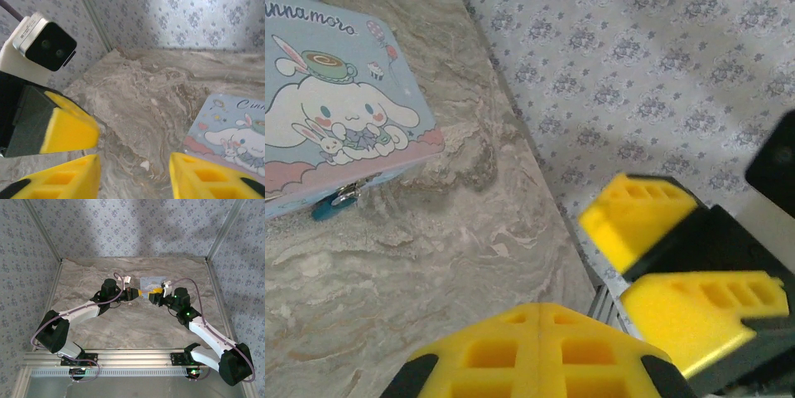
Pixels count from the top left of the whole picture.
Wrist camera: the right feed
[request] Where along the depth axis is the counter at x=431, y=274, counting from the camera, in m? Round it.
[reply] The depth is 0.33 m.
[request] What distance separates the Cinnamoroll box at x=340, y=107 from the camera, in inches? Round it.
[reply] Estimated at 9 in.
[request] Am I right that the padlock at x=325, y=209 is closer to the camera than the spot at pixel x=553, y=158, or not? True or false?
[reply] true
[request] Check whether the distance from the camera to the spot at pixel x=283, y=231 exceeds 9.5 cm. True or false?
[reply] true
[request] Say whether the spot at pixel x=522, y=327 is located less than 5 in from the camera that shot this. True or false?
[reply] true
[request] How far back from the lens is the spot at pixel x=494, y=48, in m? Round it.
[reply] Around 0.68 m.
